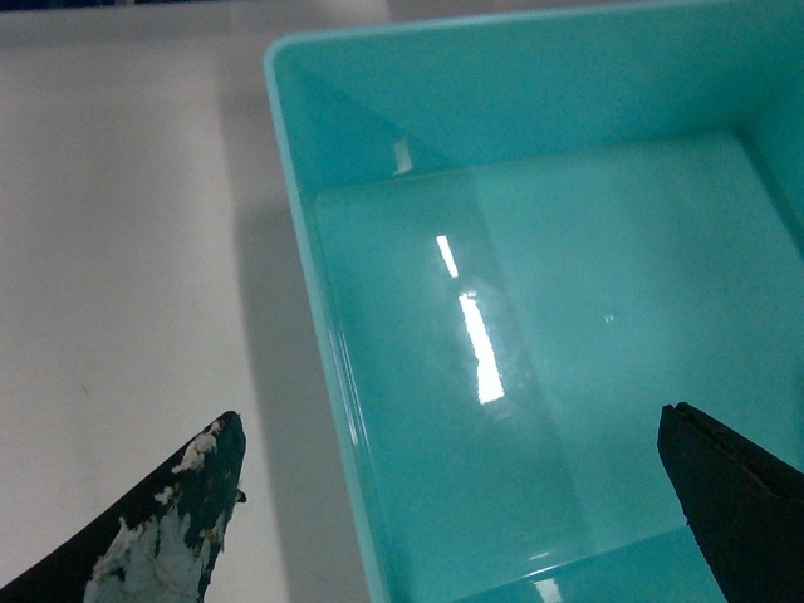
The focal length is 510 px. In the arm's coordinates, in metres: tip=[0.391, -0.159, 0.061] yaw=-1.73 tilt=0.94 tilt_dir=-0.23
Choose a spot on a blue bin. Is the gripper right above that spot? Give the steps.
Blue bin: at (548, 201)
Going straight down, the gripper lands at: (405, 489)
Offset right in the picture ≈ 0.086 m
Offset up in the picture ≈ 0.160 m
Picture right, in the arm's axes = (cos(yaw), sin(yaw)) = (cos(-1.73), sin(-1.73)) = (-0.159, -0.987)
Picture up, in the arm's axes = (-sin(yaw), cos(yaw)) = (0.987, -0.159)
Move = offset right * picture right + offset up * picture up = 0.086 * (-0.159, -0.987) + 0.160 * (0.987, -0.159) = (0.144, -0.110) m
New position = tip + move = (0.391, -0.159) + (0.144, -0.110) = (0.535, -0.269) m
Length of the move = sqrt(0.144^2 + (-0.110)^2) = 0.181 m
Lined up (within 0.02 m)? 0.181 >= 0.02, so no
